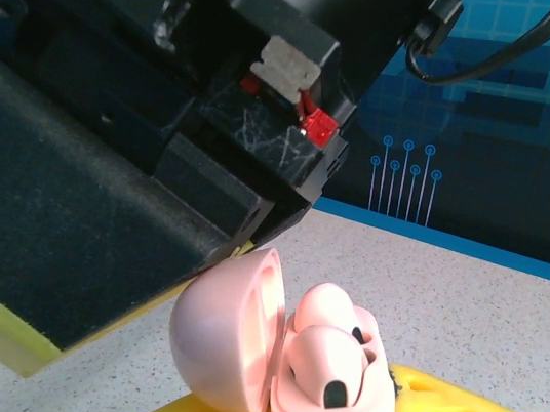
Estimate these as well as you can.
1. one word, left or right: which side of the lid at [229, 329] is the tiny pale pink plastic earbud at [326, 360] on in the picture?
right
2. In comparison with the tiny pale pink plastic earbud at [326, 360], is the pink case at [236, 347] positioned left or right in the photo?
left
3. In the robot's view, is the tiny pale pink plastic earbud at [326, 360] narrower than 1.1 inches? (Y/N)
Y
